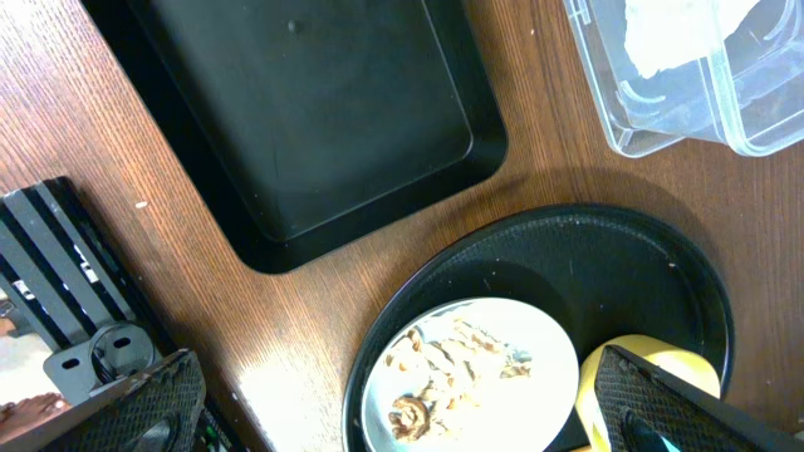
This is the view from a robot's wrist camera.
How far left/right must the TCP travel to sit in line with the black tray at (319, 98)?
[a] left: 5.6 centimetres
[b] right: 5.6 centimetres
a
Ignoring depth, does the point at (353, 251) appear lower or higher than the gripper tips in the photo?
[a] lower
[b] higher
b
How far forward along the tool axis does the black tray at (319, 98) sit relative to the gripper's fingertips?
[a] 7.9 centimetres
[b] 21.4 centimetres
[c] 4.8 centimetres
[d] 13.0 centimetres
b
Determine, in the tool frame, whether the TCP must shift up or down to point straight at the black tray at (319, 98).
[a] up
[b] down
a
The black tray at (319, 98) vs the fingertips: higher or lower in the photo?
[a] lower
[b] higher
b
